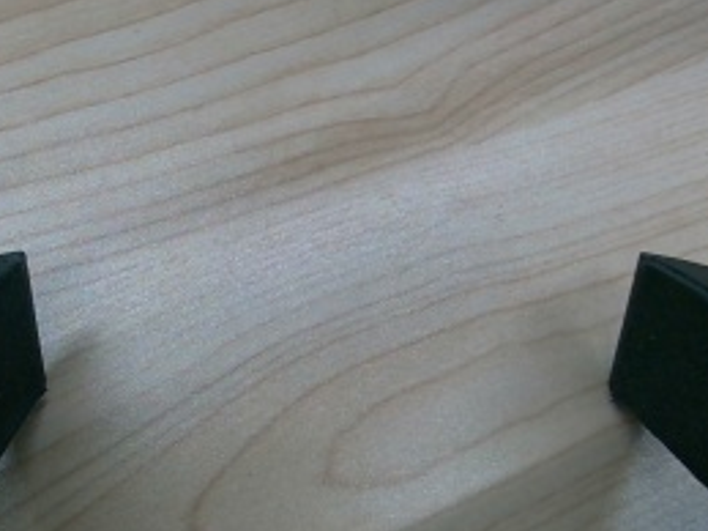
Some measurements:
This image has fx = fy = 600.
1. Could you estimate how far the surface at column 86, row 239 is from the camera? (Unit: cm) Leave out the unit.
10.0
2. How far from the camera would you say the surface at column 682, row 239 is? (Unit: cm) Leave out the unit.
11.5
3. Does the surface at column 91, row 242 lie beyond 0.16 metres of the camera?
nope
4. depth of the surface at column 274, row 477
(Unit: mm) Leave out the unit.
88
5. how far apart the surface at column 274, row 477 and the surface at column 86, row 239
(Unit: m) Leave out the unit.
0.052
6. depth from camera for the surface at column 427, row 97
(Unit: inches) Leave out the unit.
4.8
